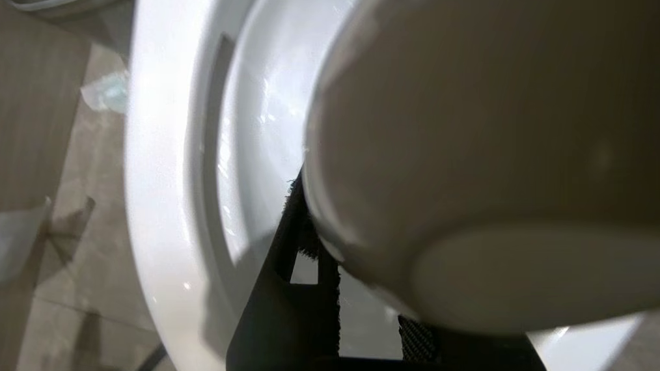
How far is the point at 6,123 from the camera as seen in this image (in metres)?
0.578

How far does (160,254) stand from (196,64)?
0.126 metres

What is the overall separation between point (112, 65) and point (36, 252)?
34.1cm

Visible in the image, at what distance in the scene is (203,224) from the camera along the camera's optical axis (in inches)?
11.41

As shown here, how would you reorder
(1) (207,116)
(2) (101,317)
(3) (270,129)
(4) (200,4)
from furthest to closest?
(2) (101,317) → (3) (270,129) → (1) (207,116) → (4) (200,4)

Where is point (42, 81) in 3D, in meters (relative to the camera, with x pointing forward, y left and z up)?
(0.619, 0.437, 0.157)

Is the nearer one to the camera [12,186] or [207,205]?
[207,205]

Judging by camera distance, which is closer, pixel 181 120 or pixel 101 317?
pixel 181 120

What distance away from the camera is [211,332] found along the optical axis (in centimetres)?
27.2

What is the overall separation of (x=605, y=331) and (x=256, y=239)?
0.260 meters

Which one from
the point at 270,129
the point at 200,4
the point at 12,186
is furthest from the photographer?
the point at 12,186

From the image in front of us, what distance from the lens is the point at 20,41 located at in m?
0.561

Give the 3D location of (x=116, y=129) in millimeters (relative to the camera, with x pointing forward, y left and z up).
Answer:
(703, 366, 96)

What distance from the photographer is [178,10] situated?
26.2cm

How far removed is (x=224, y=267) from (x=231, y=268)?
13 mm

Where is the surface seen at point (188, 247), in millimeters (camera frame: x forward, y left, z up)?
(270, 93, -40)

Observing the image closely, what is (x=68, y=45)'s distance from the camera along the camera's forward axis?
2.125 ft

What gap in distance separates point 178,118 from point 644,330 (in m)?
0.788

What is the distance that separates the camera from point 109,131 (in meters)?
0.704

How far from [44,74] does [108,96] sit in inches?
3.86

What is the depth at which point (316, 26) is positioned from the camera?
383mm

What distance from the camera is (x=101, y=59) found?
2.301 feet

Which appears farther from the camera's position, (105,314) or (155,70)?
(105,314)
